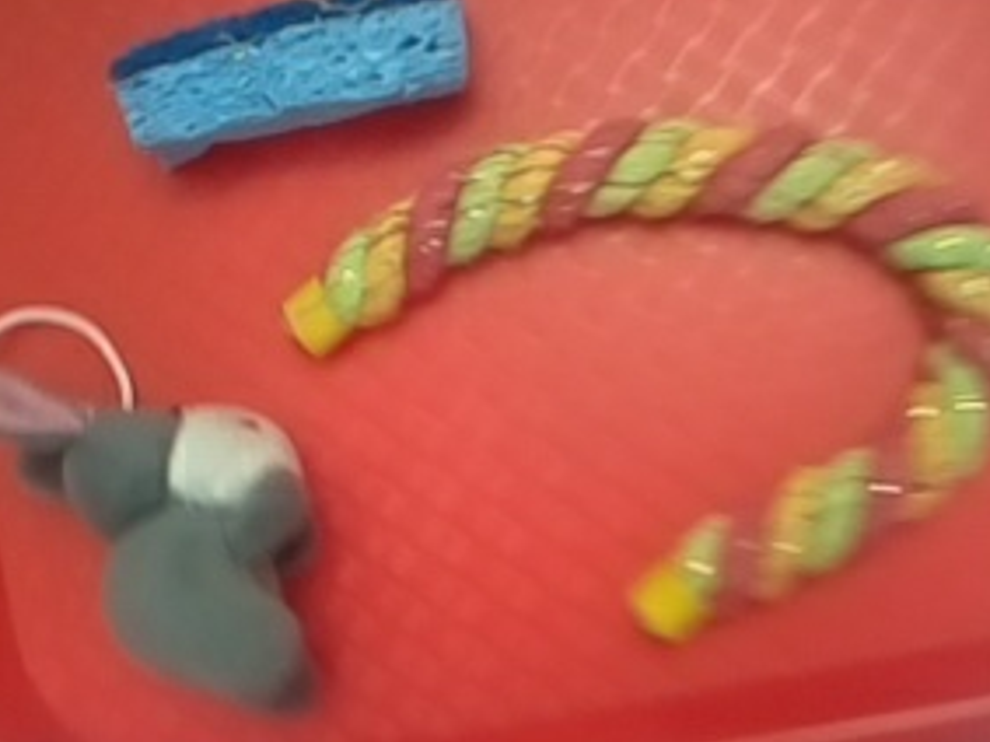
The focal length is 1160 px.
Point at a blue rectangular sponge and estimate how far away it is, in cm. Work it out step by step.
Pixel: (330, 57)
Endpoints: (123, 109), (462, 24)
Size in the image = sqrt((462 - 123)**2 + (109 - 24)**2) = 349 px
Real size ~ 6.7 cm
Distance = focal length * real size / size in the image = 1160 * 6.7 / 349 = 22.3 cm
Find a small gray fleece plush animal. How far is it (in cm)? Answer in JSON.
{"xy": [197, 498], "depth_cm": 21.1}
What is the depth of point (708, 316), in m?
0.232
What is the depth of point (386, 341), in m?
0.238
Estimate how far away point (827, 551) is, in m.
0.219
